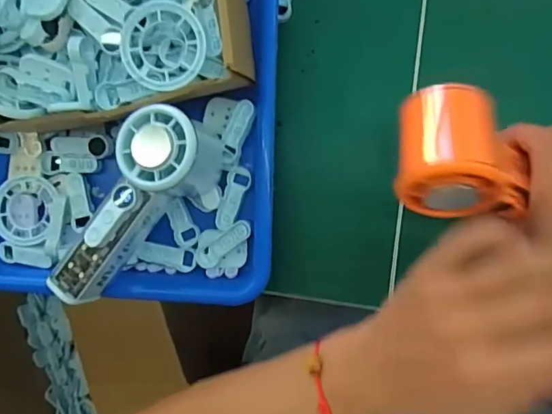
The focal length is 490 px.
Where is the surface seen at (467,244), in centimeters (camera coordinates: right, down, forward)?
(9.3, 1.8, 23.1)

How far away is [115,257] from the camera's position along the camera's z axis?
0.357 metres

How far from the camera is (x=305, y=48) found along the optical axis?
0.376 meters

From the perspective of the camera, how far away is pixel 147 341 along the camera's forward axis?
55.8cm

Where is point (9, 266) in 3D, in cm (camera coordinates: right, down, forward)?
(-21.8, 4.9, 41.9)

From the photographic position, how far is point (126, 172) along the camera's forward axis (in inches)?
12.98

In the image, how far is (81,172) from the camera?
1.342 ft

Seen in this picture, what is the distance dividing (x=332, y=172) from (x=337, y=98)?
61 mm

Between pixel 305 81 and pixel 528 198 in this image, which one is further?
pixel 305 81

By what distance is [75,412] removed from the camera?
2.786ft

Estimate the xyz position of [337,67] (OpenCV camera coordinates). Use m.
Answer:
(0.048, -0.110, 0.376)

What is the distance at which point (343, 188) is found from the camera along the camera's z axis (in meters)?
0.405

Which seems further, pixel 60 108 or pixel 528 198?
pixel 60 108

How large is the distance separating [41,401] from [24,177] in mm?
567

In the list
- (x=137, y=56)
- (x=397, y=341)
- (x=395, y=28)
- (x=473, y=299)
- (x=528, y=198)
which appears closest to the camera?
(x=473, y=299)

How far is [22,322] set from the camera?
0.851 meters

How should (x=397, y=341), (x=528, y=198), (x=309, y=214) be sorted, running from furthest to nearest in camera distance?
(x=309, y=214), (x=528, y=198), (x=397, y=341)

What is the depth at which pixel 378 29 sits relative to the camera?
14.40 inches

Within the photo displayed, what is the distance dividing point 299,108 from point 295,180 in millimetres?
60

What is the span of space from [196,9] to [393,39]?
5.83 inches

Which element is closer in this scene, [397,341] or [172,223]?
[397,341]

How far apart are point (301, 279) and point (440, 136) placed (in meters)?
0.201

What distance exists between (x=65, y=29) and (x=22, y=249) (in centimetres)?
18.7
